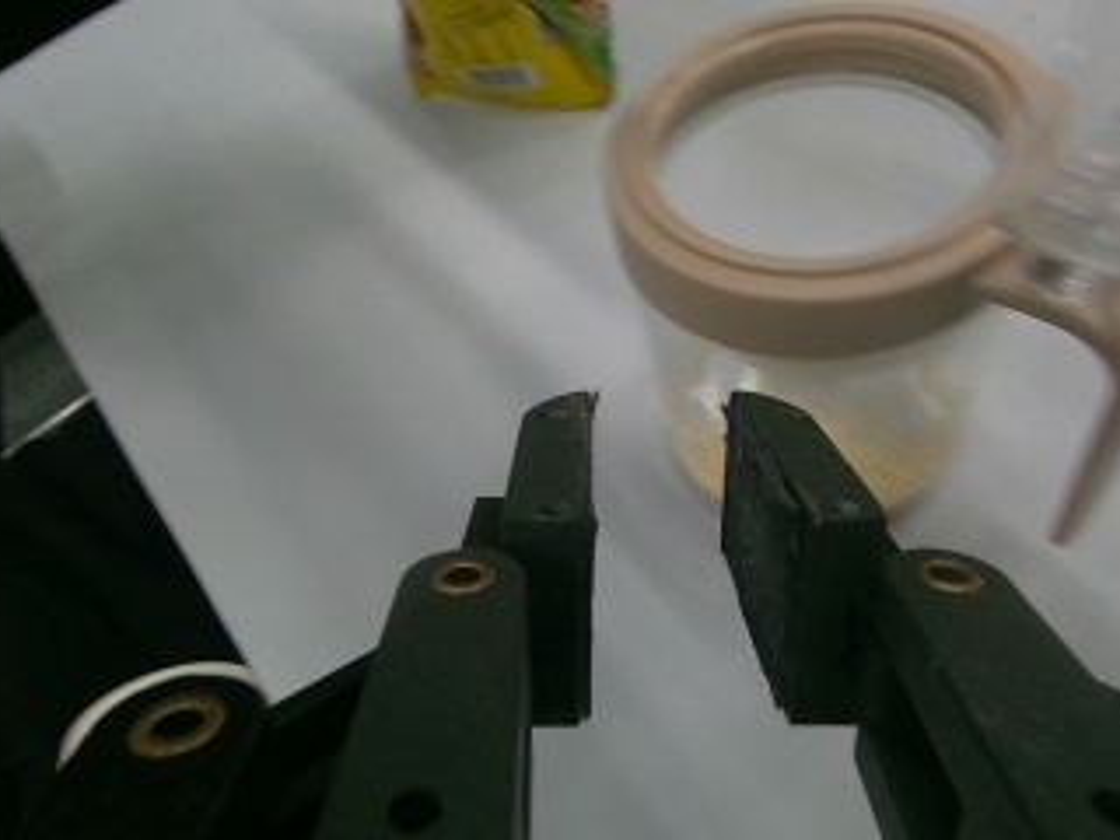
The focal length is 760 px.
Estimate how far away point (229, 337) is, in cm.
27.7
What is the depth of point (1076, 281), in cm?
11.0
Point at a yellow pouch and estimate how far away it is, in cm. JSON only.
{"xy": [495, 50], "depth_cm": 28.4}
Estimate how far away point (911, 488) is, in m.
0.188
